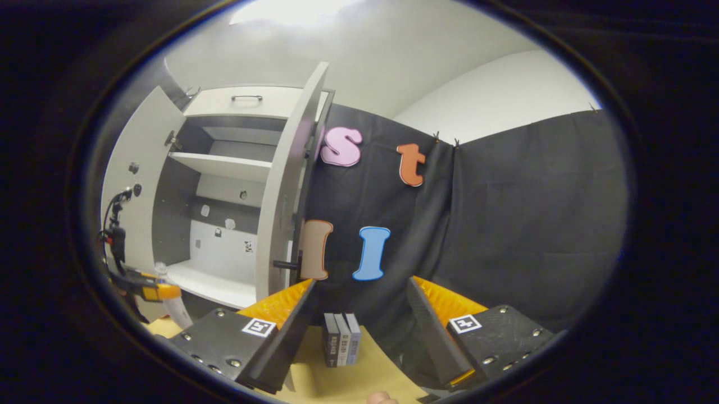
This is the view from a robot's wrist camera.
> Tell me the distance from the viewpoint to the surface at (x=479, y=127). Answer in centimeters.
83.9
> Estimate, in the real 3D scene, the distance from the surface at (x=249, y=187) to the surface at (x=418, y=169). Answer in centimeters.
82.9
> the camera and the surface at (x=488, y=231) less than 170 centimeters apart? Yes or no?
Yes
